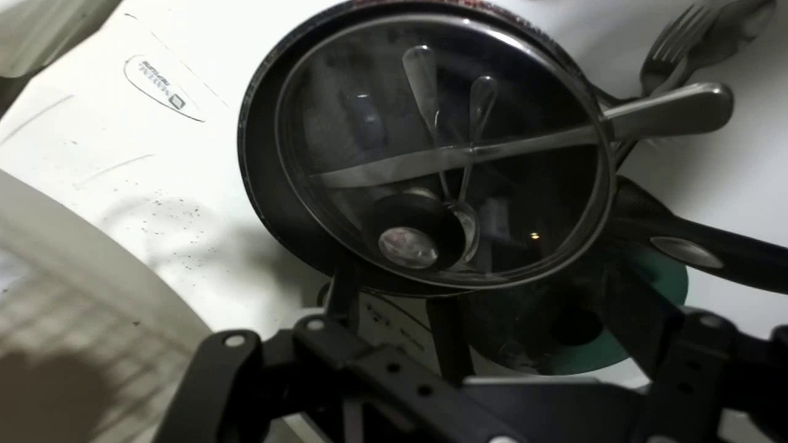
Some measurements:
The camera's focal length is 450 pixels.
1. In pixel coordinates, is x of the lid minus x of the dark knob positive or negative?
positive
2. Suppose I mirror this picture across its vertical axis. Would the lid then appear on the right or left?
left
